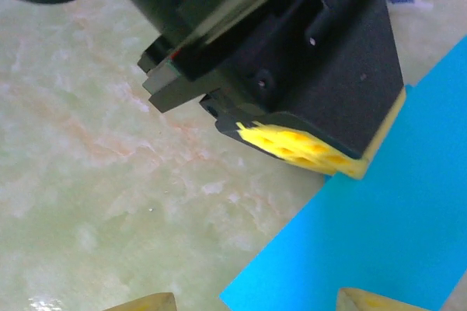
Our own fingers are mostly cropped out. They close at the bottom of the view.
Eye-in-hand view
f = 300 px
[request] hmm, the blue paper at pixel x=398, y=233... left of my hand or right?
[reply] Right.
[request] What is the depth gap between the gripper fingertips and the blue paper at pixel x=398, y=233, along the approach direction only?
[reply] 51 millimetres.
